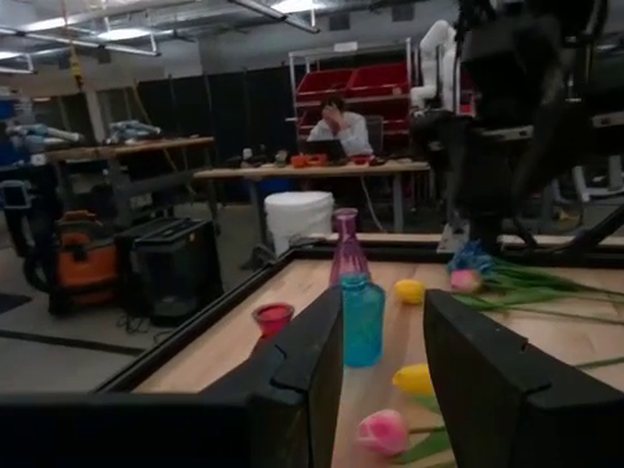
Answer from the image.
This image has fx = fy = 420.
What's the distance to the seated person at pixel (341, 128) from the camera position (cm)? 324.3 cm
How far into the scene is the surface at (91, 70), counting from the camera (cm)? 532.0 cm
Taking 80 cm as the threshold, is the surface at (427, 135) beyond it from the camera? nope
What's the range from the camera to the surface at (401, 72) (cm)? 354.5 cm
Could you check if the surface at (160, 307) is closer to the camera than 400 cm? yep
